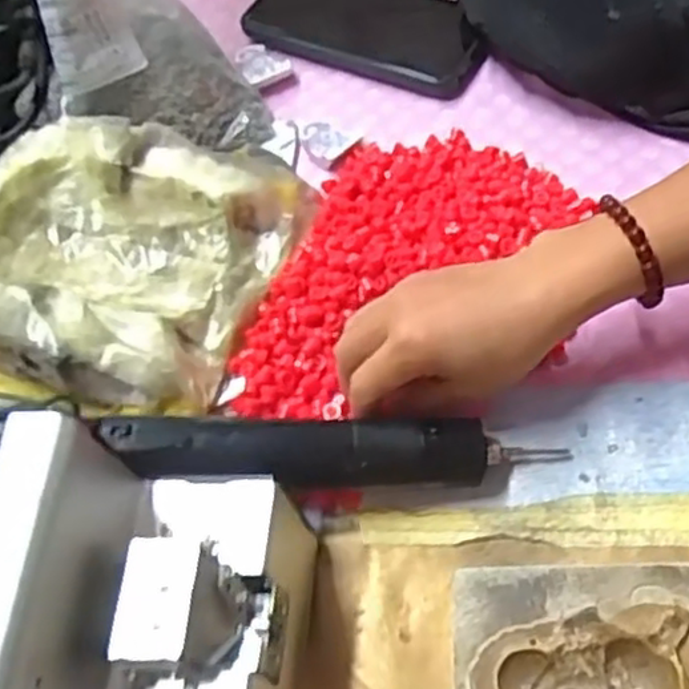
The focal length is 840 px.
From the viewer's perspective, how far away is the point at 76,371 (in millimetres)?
452

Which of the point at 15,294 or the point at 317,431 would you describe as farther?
the point at 15,294

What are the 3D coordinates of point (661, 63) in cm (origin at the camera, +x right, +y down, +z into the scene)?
(18.5, -16.3, 48.4)

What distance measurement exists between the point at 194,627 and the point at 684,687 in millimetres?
196

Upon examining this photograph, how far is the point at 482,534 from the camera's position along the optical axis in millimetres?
402

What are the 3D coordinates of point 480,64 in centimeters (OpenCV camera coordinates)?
(9.3, -18.5, 57.3)

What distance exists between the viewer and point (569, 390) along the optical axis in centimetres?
42.6

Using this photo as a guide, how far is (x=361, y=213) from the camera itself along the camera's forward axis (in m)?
0.512

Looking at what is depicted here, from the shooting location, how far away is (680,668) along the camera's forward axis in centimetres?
32.2

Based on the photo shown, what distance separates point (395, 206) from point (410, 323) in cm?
15.1

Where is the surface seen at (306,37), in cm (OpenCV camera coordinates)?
(-2.3, -20.9, 61.1)

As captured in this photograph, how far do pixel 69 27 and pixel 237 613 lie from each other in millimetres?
374

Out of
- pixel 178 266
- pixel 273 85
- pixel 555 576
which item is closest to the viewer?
pixel 555 576

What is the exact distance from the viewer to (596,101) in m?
0.512

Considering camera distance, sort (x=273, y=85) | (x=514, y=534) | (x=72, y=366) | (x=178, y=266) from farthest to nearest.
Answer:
1. (x=273, y=85)
2. (x=178, y=266)
3. (x=72, y=366)
4. (x=514, y=534)

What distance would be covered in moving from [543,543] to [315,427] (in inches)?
4.82

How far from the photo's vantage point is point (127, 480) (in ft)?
1.199

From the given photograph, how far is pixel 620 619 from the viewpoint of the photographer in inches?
13.49

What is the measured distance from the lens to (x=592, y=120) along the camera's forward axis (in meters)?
0.521

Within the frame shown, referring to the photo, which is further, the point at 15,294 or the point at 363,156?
the point at 363,156

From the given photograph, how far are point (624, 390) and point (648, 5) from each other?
8.85 inches

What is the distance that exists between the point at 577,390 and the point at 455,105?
23.2 centimetres

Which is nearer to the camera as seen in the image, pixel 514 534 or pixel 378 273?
pixel 514 534
